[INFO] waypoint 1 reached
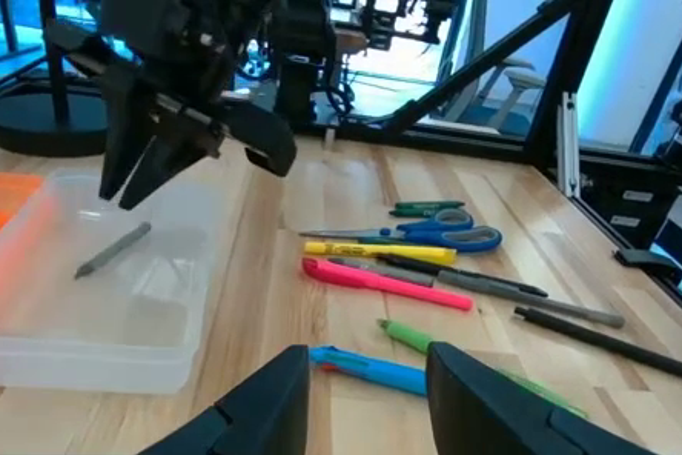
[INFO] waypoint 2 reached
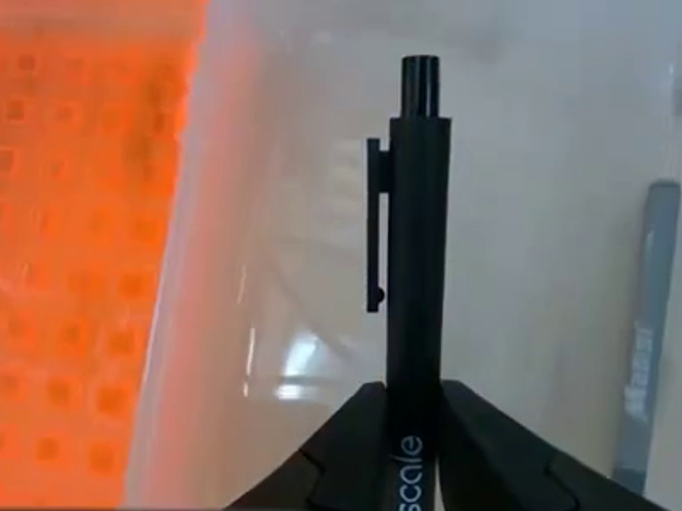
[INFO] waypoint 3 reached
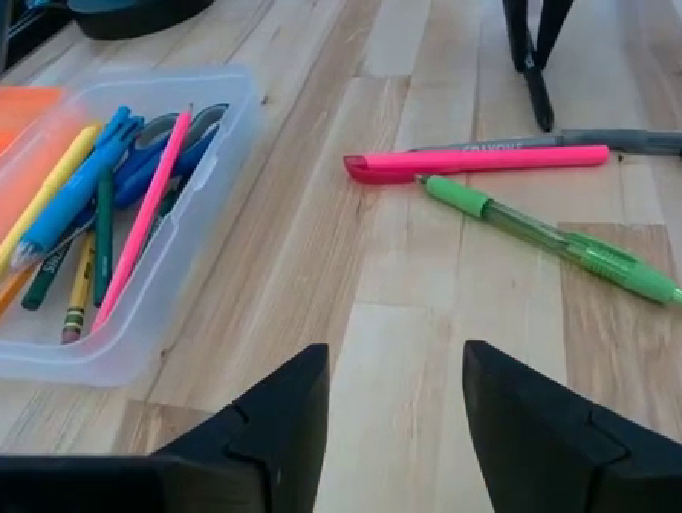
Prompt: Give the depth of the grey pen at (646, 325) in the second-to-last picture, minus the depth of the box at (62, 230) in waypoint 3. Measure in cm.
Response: -9.7

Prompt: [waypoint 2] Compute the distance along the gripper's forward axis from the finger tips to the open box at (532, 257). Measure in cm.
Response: 5.8

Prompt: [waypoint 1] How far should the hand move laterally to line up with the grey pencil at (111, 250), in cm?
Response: left 17.8

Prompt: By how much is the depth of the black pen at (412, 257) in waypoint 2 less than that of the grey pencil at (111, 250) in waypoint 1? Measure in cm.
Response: 29.4

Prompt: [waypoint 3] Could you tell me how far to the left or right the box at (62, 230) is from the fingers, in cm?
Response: left 15.8

